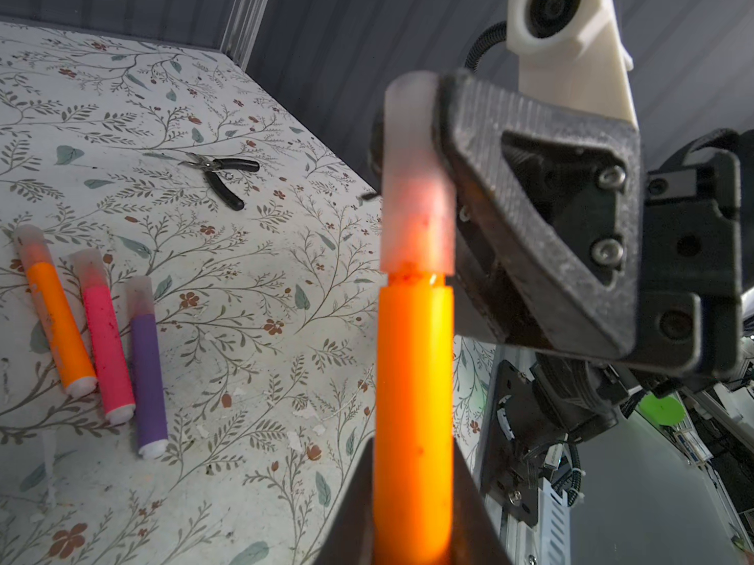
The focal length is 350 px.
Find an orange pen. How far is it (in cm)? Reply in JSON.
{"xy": [413, 423], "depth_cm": 5.9}
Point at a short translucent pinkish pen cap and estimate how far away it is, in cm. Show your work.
Location: (410, 221)
Edges: (417, 272), (422, 71)
Span in the image = √((422 − 417)² + (272 − 71)²) = 201 px
Physical span ≈ 3.6 cm
Depth = focal length × physical span ÷ span in the image = 350 × 3.6 ÷ 201 = 6.3 cm
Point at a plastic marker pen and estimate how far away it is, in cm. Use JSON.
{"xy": [72, 361], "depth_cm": 21.8}
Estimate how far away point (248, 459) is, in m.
0.25
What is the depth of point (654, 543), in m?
0.46
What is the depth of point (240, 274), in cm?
35.4
